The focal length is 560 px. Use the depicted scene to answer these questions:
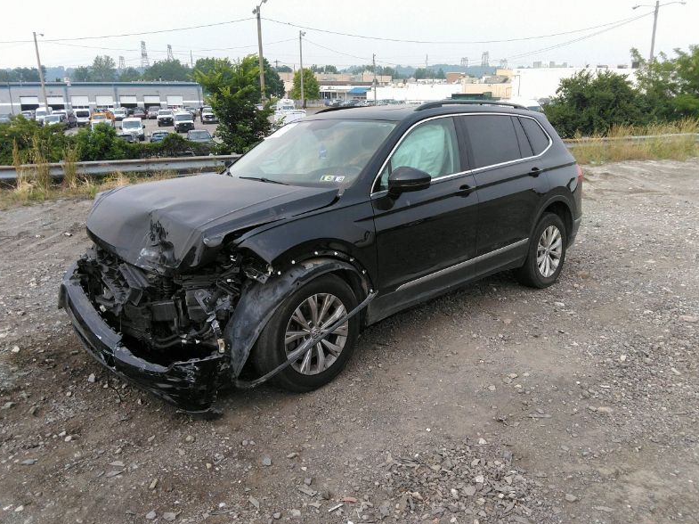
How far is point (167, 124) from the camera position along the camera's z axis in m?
54.4

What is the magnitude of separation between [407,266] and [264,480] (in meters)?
1.94

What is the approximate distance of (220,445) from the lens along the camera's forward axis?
3.35 m

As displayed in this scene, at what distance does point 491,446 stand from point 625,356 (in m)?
1.79

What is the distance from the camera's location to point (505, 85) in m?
73.1

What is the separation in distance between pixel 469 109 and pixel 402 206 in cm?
143

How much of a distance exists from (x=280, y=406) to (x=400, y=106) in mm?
2743

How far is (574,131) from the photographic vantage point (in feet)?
64.7

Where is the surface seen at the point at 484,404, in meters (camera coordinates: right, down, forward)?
(0.91, 0.95, 3.77)

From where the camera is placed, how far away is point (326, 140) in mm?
4658

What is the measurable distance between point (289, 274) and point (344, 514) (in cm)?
144

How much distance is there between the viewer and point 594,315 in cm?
527

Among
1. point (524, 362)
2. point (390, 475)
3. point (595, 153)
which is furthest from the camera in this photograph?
point (595, 153)

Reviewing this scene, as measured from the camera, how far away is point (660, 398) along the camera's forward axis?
12.6ft

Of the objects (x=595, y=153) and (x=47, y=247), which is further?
(x=595, y=153)

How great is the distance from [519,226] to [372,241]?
76.3 inches

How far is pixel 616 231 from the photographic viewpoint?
814 centimetres

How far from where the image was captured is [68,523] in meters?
2.74

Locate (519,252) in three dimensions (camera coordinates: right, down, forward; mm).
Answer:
(1641, -90, 5429)

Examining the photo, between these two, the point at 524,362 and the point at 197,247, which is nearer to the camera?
the point at 197,247

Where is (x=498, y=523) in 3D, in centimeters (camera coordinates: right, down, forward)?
(73, 128, 275)

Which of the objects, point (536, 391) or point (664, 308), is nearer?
point (536, 391)

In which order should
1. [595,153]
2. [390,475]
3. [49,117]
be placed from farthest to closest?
1. [49,117]
2. [595,153]
3. [390,475]
